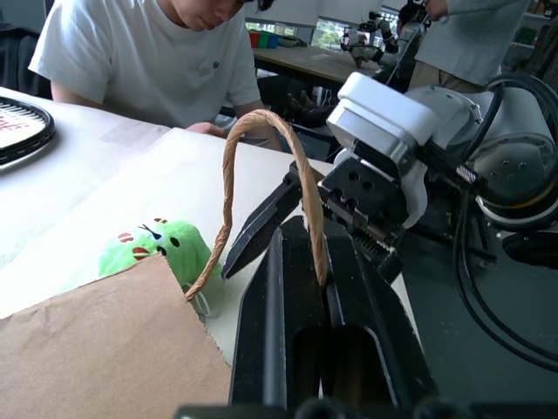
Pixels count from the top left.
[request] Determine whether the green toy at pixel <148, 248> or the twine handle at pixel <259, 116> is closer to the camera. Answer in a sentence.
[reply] Pretty sure it's the twine handle.
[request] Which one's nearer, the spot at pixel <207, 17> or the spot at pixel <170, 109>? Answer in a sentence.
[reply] The nearer one is the spot at pixel <207, 17>.
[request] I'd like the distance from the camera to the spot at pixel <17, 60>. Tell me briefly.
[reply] 67.7 cm, roughly.
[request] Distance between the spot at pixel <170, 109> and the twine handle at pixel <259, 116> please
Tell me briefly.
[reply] About 77.2 cm.
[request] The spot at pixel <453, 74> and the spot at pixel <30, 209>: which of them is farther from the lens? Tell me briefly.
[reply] Farther: the spot at pixel <453, 74>
